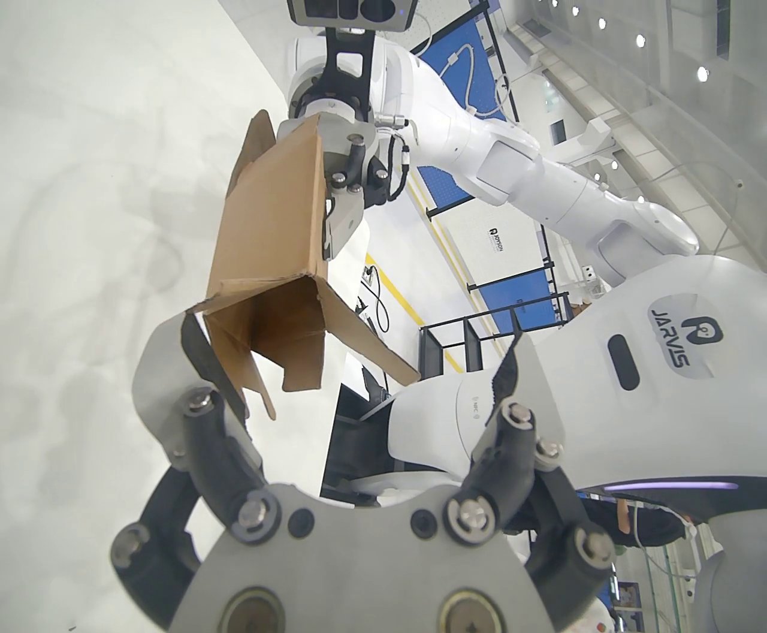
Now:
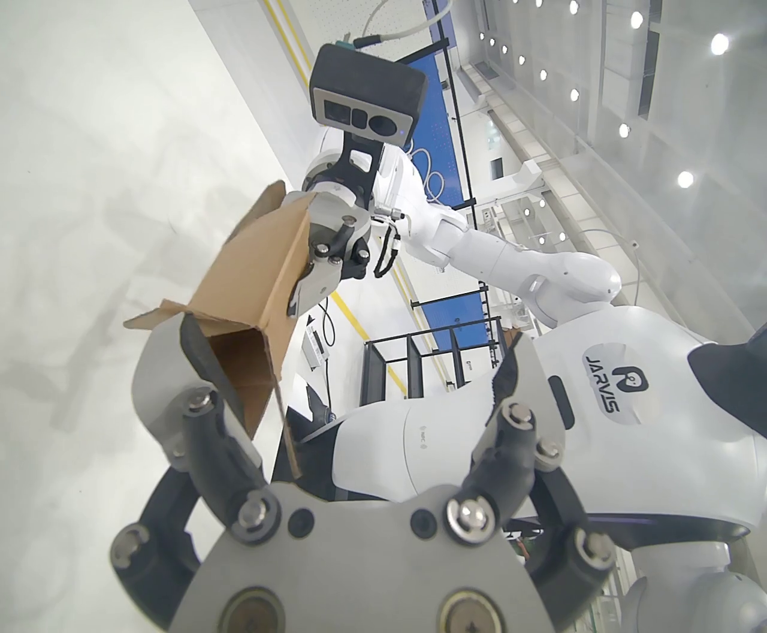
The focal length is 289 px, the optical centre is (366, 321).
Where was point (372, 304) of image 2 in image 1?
[426, 290]
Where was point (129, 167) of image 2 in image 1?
[191, 166]
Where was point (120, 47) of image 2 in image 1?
[173, 62]
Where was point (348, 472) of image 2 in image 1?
[404, 444]
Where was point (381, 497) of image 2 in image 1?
[436, 467]
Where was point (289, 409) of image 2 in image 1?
[343, 386]
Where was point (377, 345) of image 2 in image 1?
[433, 330]
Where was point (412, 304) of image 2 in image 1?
[469, 287]
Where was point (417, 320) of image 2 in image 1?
[475, 304]
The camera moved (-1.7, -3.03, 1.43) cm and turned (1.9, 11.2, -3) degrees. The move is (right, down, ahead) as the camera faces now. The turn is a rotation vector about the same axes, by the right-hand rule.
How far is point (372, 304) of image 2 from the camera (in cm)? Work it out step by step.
Same point in image 1: (426, 290)
Lens distortion: small
With the camera's turn undone = (426, 290) rotated by (-1.9, -11.2, 3) degrees = (370, 302)
Parallax in x = 370 - 372 = -2 px, too small to triangulate
Estimated depth ≈ 273.9 cm
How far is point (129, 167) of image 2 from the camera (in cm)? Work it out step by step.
Same point in image 1: (191, 166)
Lens distortion: too large to triangulate
Estimated depth ≈ 29.3 cm
